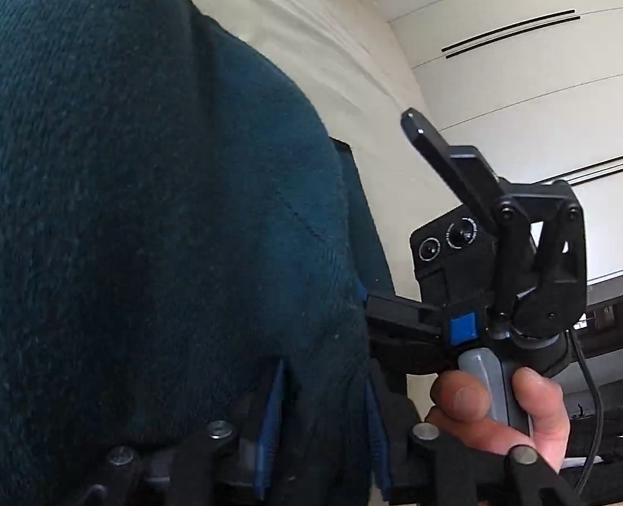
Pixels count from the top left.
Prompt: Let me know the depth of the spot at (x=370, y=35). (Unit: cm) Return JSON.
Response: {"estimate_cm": 66}

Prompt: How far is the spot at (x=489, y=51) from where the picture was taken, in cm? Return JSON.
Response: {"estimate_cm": 158}

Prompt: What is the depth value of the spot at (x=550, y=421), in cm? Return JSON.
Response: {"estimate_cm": 13}

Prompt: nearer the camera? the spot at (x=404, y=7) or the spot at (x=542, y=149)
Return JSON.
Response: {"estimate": "spot at (x=542, y=149)"}

